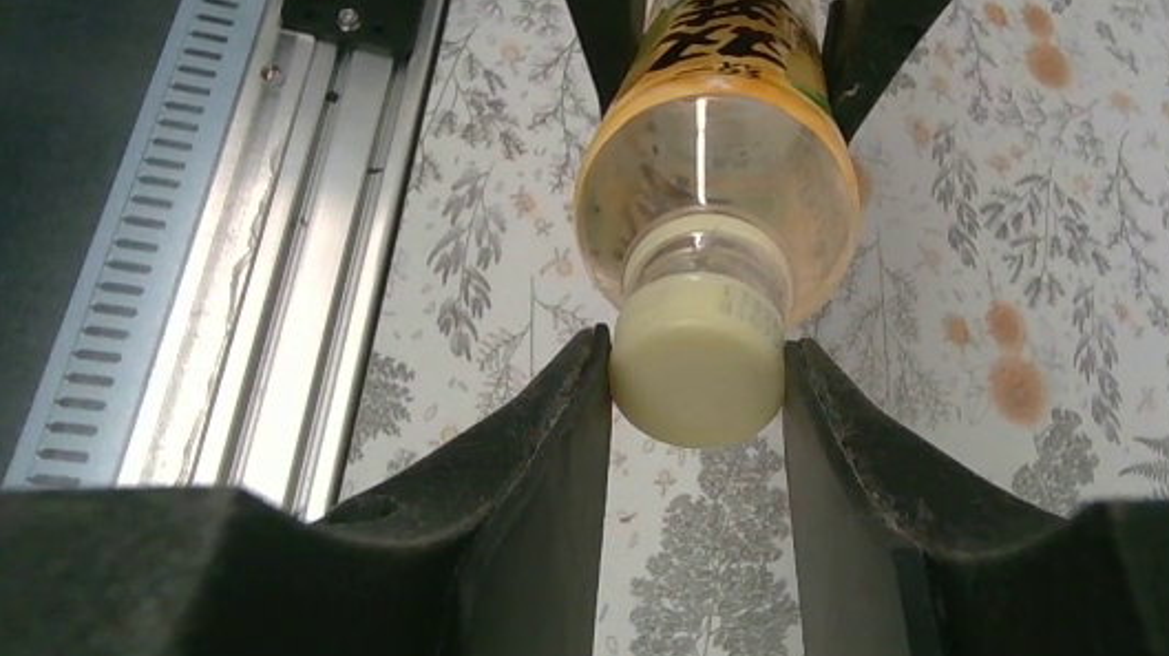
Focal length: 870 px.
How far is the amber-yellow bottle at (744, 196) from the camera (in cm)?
17.8
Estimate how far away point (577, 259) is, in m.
0.481
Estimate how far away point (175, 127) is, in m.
0.439
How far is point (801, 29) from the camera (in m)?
0.226
